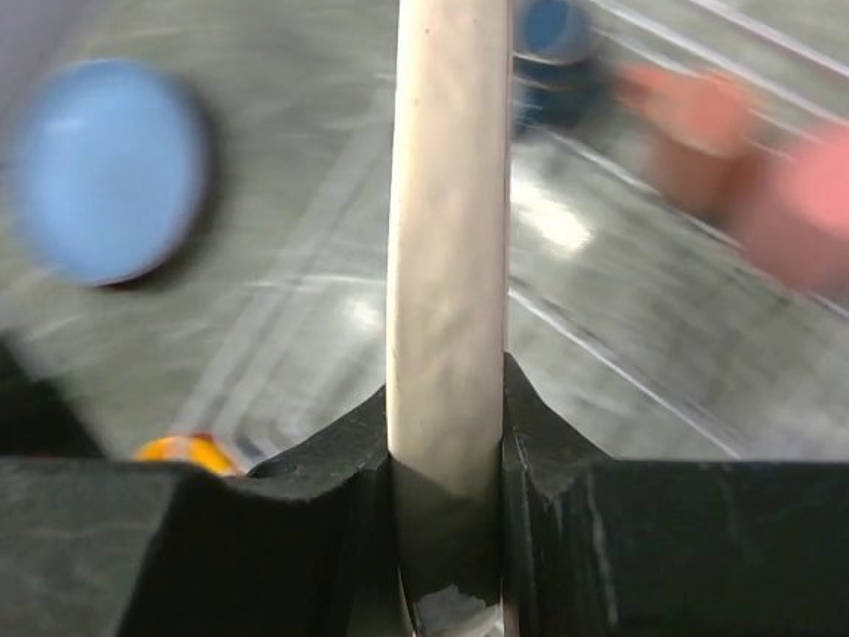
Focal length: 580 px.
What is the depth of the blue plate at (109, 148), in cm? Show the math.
Actual span ≈ 21.2 cm
Edges: (110, 61), (110, 283)
Span in pixels = 283 − 61 = 222 px
Depth = focal length × actual span / span in pixels = 580 × 21.2 / 222 = 55.4 cm
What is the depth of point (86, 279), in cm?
57.2
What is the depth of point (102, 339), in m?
0.576
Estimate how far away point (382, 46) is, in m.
0.494
